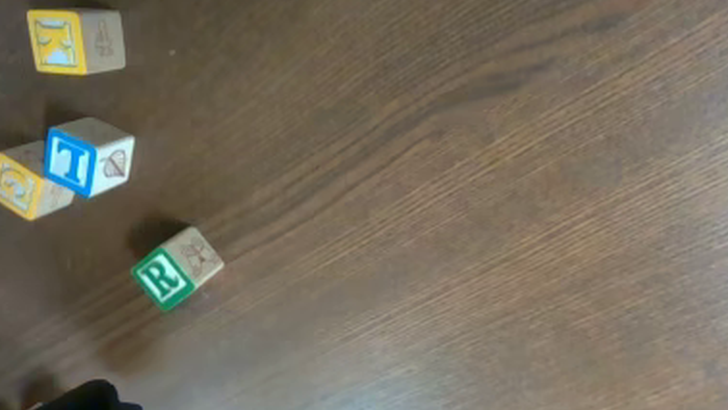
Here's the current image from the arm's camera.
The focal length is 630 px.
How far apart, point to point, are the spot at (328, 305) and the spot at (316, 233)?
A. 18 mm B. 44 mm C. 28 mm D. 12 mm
B
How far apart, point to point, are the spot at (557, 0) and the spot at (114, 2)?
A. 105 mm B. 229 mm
B
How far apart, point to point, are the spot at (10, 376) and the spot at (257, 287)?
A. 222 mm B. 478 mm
A
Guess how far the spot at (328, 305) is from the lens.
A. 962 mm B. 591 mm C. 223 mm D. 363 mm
D
